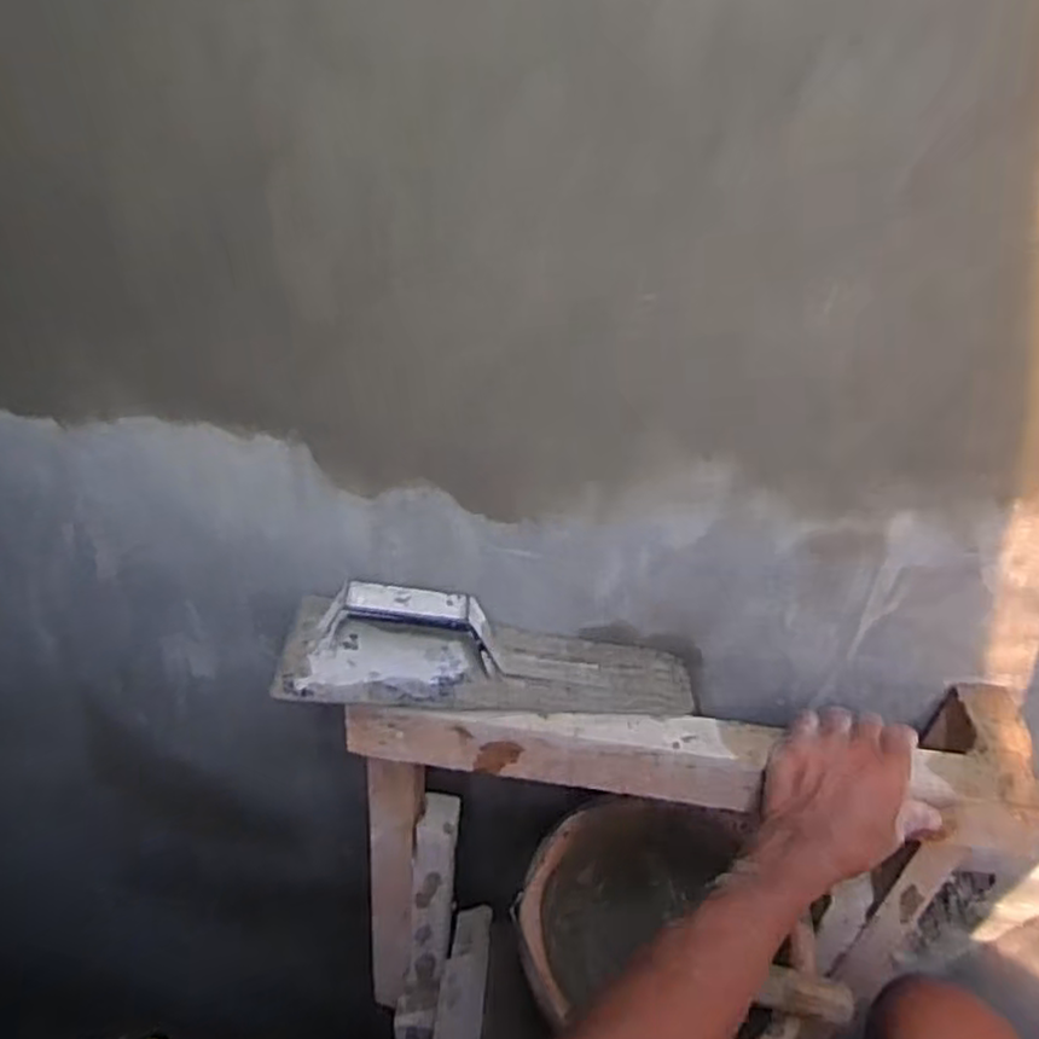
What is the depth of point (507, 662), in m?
0.58
